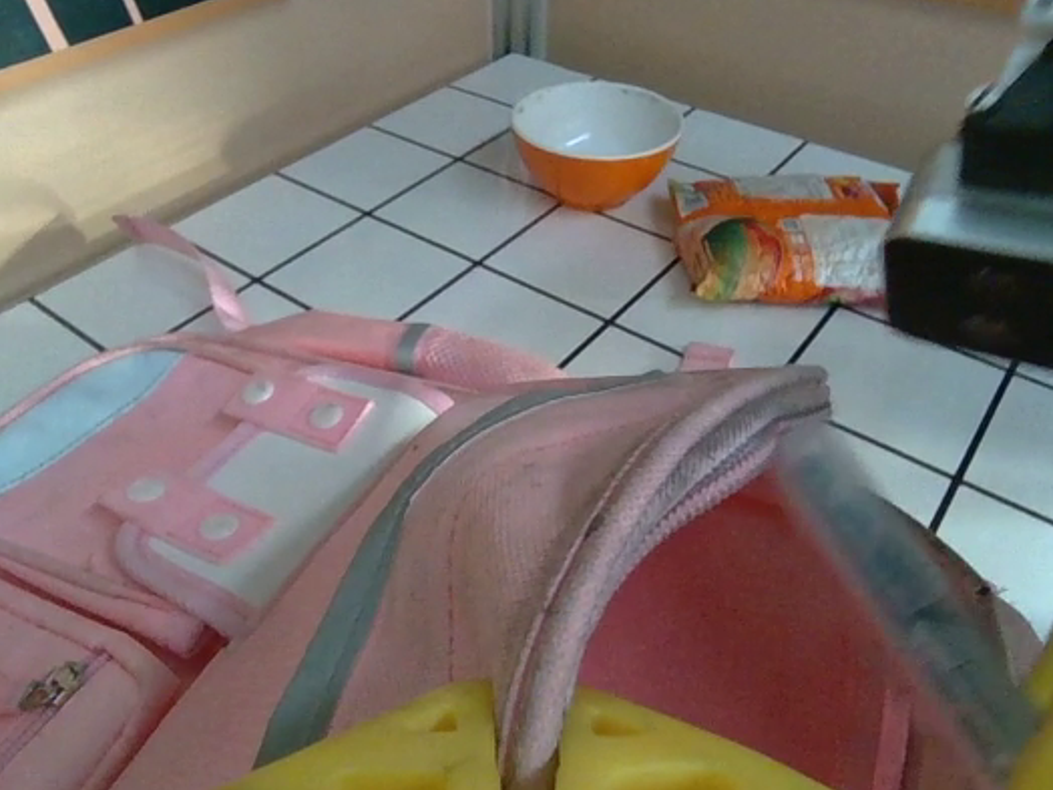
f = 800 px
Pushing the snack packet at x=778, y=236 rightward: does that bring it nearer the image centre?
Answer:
no
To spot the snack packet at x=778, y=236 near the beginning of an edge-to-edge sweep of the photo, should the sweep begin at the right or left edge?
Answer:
right
